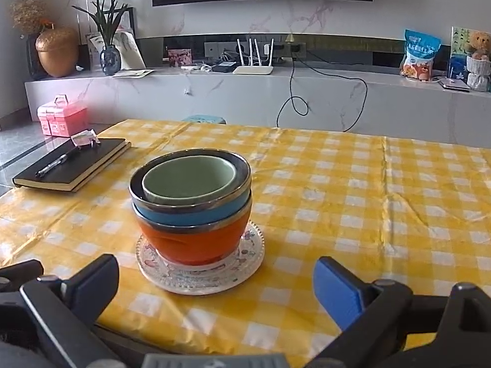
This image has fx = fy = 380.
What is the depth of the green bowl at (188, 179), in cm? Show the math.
True span ≈ 9.3 cm
Edge pixels: (142, 189), (236, 171)
Span in the image = sqrt((236 - 142)^2 + (189 - 171)^2) = 96 px
Depth = focal length * true span / span in the image = 380 * 9.3 / 96 = 36.8 cm
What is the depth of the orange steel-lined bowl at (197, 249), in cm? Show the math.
True span ≈ 9.1 cm
Edge pixels: (151, 243), (245, 229)
Span in the image = sqrt((245 - 151)^2 + (243 - 229)^2) = 95 px
Depth = focal length * true span / span in the image = 380 * 9.1 / 95 = 36.4 cm
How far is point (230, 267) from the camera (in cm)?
36.5
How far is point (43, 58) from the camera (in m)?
2.177
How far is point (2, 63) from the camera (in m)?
2.256
